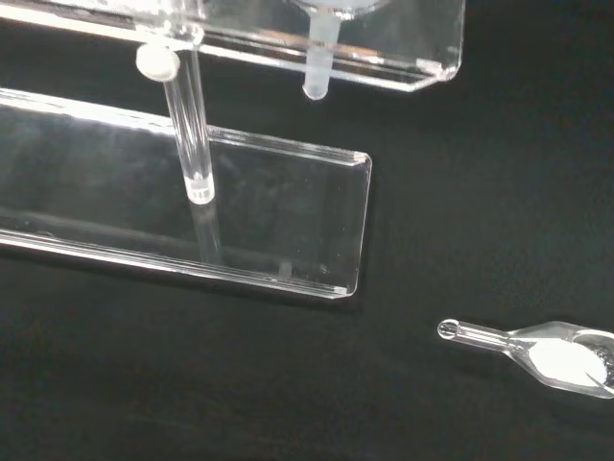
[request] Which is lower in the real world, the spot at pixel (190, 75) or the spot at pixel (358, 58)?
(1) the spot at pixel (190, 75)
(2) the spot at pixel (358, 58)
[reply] 1
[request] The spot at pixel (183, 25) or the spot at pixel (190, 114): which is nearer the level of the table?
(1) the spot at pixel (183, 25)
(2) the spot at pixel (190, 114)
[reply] 2
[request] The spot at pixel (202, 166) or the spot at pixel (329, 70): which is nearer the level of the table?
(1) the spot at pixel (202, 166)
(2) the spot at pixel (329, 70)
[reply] 1
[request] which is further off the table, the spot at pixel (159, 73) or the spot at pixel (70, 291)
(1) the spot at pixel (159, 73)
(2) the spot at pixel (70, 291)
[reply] 1
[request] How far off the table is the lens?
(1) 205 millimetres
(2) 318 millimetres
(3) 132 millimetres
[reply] 2
